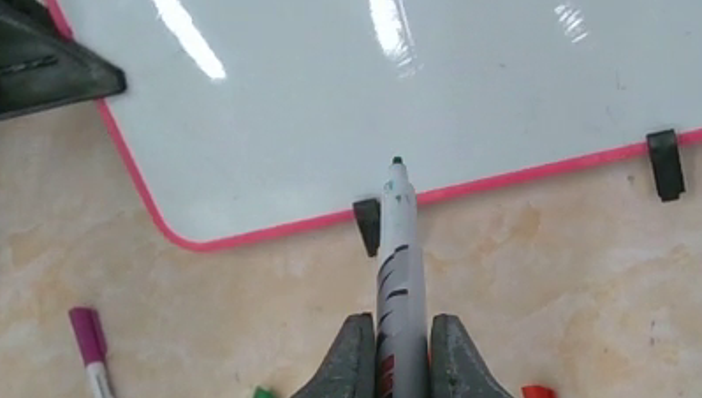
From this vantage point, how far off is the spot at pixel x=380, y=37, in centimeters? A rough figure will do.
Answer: 38 cm.
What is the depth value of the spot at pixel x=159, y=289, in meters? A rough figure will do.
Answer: 0.48 m.
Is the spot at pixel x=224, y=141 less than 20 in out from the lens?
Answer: Yes.
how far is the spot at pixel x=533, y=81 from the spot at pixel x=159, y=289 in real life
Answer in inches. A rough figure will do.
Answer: 10 in.
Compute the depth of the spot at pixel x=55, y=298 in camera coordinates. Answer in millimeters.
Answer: 517 mm.
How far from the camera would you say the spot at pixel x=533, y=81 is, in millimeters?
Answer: 362 mm.
